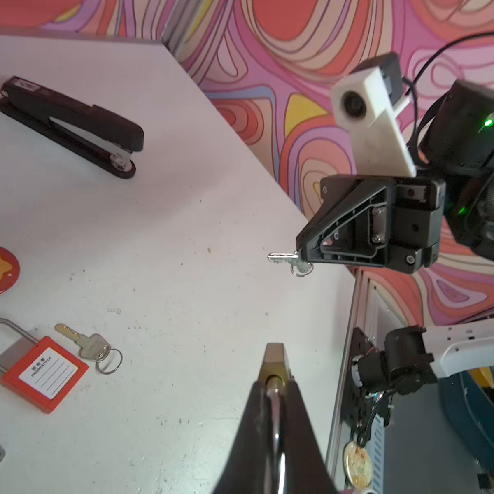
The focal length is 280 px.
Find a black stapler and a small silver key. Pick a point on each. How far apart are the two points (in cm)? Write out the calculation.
Black stapler: at (98, 134), depth ≈ 34.8 cm
Small silver key: at (295, 259), depth ≈ 20.3 cm
Offset across the image ≈ 27.4 cm
Depth offset = 34.8 − 20.3 = 14.5 cm
Total distance = √(offset across the image² + depth offset²) = √(27.4² + 14.5²) = 31.0 cm
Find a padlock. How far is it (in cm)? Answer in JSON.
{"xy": [45, 374], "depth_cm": 22.9}
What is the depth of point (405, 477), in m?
0.502
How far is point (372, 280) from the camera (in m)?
0.806
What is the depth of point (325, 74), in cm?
60.4
